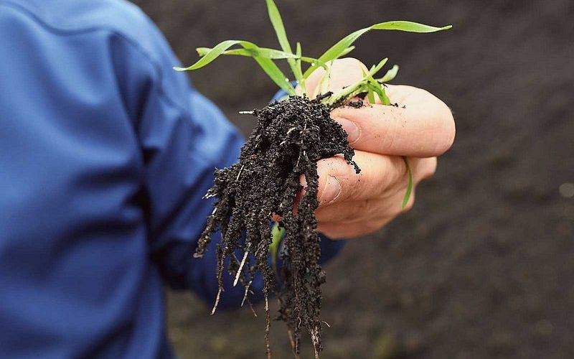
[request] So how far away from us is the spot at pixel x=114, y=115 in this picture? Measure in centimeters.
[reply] 50.0cm, roughly.
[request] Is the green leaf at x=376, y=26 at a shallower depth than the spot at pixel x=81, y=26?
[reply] Yes
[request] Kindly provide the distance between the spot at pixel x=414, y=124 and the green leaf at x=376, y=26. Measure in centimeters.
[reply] approx 5.5cm
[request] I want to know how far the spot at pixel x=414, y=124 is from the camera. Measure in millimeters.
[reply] About 413mm from the camera.
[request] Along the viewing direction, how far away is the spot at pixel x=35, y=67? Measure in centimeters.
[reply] 48.4cm from the camera.
